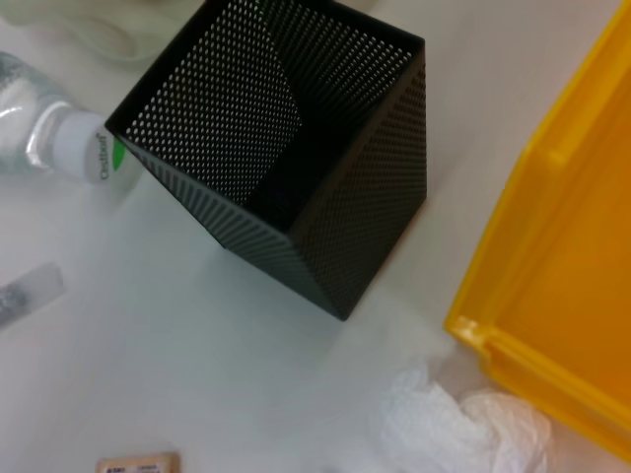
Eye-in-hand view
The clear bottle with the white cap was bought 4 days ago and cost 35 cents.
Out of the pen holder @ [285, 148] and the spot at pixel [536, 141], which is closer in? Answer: the spot at pixel [536, 141]
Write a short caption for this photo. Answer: An empty black mesh holder stands among assorted items, seen from above.
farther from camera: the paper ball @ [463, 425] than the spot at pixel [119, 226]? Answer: no
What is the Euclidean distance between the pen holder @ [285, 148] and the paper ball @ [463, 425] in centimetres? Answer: about 15.3cm
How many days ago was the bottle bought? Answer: 4 days ago
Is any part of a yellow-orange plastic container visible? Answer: Yes, on the right.
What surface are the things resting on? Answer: They are resting on a plain, whitish surface.
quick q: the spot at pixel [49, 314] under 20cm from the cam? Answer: no
